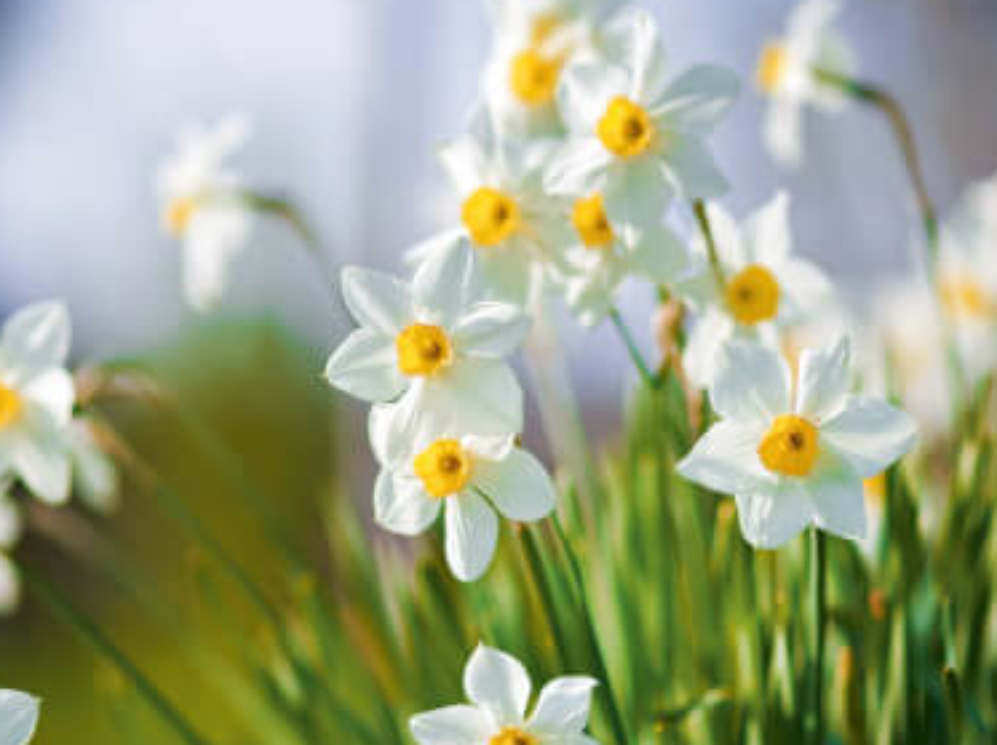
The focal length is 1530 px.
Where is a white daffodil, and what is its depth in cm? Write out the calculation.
Pixel: (795, 444)
Edges: (715, 423), (891, 463)
Apparent size = √((891 - 715)² + (463 - 423)²) = 180 px
Actual size ≈ 5.2 cm
Distance from the camera = focal length · actual size / apparent size = 1530 · 5.2 / 180 = 44.2 cm
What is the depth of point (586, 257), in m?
0.502
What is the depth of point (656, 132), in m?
0.479
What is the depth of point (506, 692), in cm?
44.5
